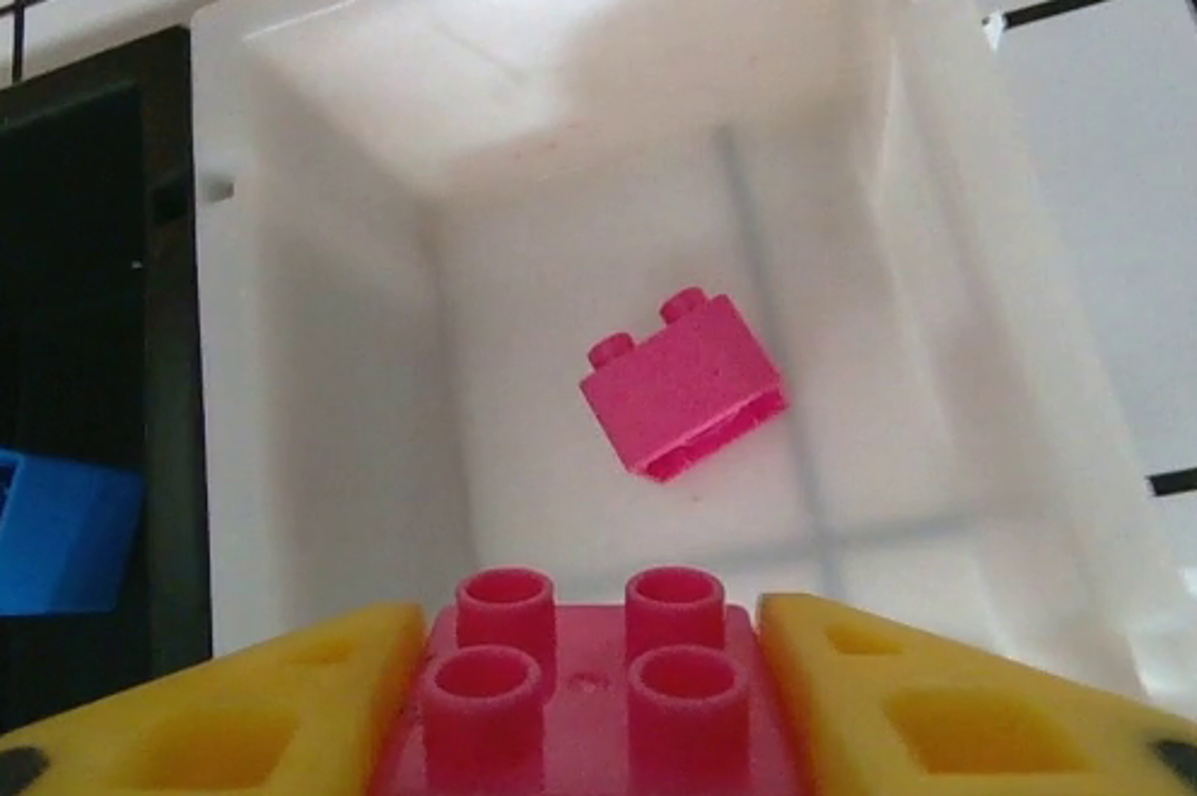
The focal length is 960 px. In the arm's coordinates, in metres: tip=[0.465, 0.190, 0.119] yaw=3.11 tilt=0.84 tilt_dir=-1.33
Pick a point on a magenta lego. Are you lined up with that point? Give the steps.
Magenta lego: pixel (592, 736)
Where the gripper would land if lowered straight down: (587, 651)
Error right in the picture ≈ 0.005 m
Error up in the picture ≈ -0.006 m
Picture right, in the arm's axes = (cos(yaw), sin(yaw)) = (cos(3.11), sin(3.11)) = (-1.000, 0.032)
Picture up, in the arm's axes = (-sin(yaw), cos(yaw)) = (-0.032, -1.000)
Move = error right * picture right + error up * picture up = 0.005 * (-1.000, 0.032) + (-0.006) * (-0.032, -1.000) = (-0.005, 0.006) m
Goal = tip + move = (0.465, 0.190) + (-0.005, 0.006) = (0.460, 0.196) m
Distance to move = sqrt((-0.005)^2 + 0.006^2) = 0.008 m
Lined up (within 0.02 m)? 0.008 < 0.02, so yes
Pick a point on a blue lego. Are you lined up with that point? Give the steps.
Blue lego: pixel (1, 529)
Where the gripper would land if lowered straight down: (587, 651)
Error right in the picture ≈ -0.138 m
Error up in the picture ≈ 0.024 m
Picture right, in the arm's axes = (cos(yaw), sin(yaw)) = (cos(3.11), sin(3.11)) = (-1.000, 0.032)
Picture up, in the arm's axes = (-sin(yaw), cos(yaw)) = (-0.032, -1.000)
Move = error right * picture right + error up * picture up = -0.138 * (-1.000, 0.032) + 0.024 * (-0.032, -1.000) = (0.137, -0.028) m
Goal = tip + move = (0.465, 0.190) + (0.137, -0.028) = (0.602, 0.162) m
Distance to move = sqrt(0.137^2 + (-0.028)^2) = 0.140 m
Lined up (within 0.02 m)? 0.140 >= 0.02, so no
